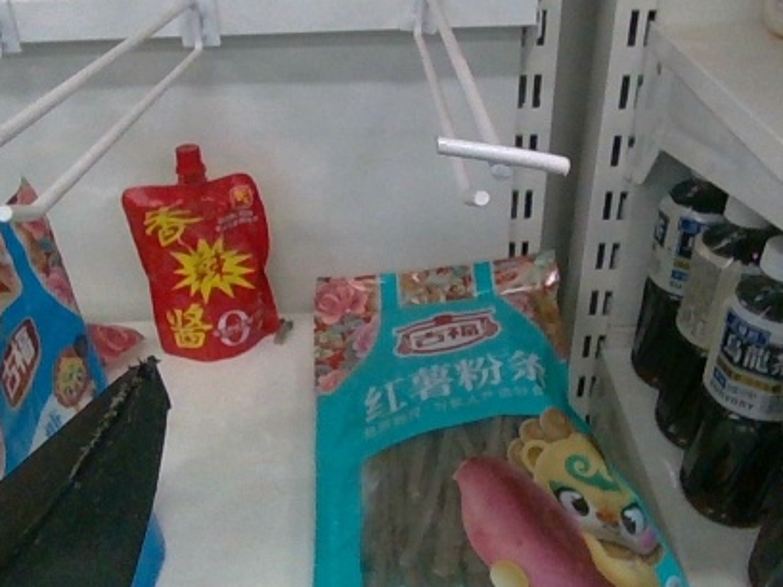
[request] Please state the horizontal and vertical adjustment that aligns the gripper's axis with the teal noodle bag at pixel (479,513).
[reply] right: 1.2 inches and down: 10.9 inches
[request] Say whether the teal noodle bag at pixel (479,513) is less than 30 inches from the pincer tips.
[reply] yes
